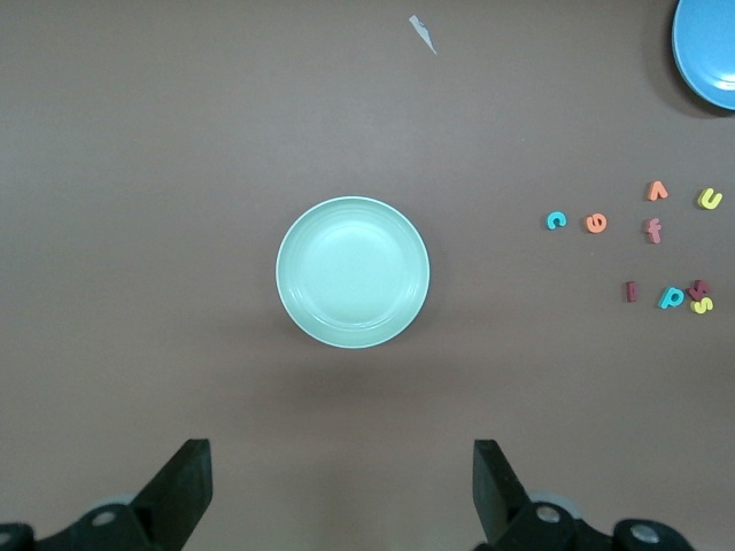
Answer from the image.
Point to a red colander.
I don't see a red colander.

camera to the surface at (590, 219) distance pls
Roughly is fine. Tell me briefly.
The scene depth at the surface at (590, 219) is 588 millimetres.

